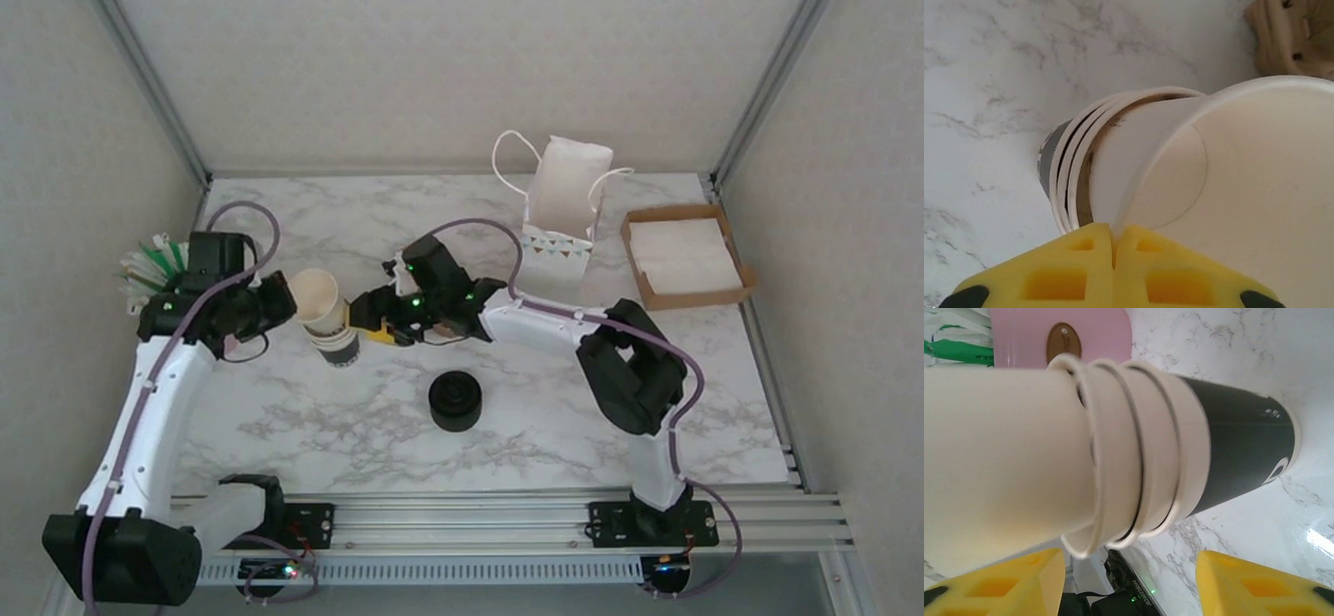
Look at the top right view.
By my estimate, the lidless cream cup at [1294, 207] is 14.3 cm from the camera.
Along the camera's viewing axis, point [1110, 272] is 7.0 cm out.
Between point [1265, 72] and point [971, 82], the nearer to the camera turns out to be point [971, 82].
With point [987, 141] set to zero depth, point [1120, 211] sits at -18.5 cm.
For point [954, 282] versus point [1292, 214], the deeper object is point [954, 282].
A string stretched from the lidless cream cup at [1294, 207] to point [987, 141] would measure 20.4 cm.
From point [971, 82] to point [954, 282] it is 13.6 cm.
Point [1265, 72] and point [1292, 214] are 23.3 cm apart.
